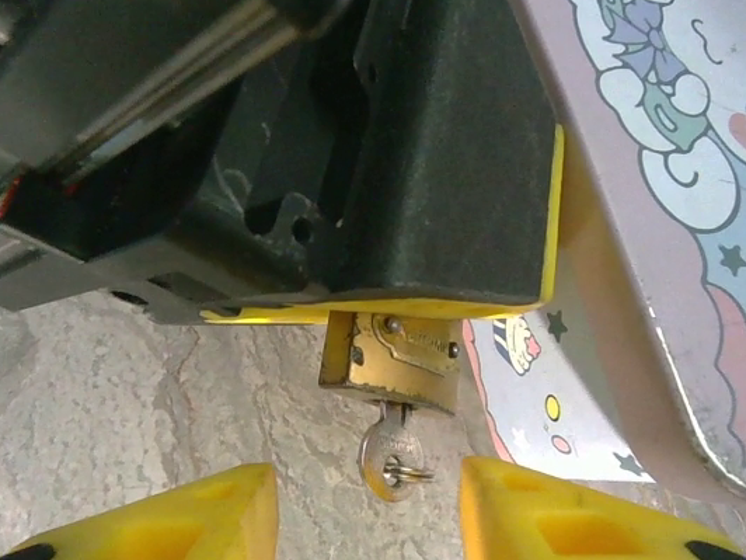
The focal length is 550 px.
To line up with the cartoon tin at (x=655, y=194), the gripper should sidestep right.
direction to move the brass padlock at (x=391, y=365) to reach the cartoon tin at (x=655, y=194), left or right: right
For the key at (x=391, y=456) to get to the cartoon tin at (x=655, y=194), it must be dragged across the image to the right.
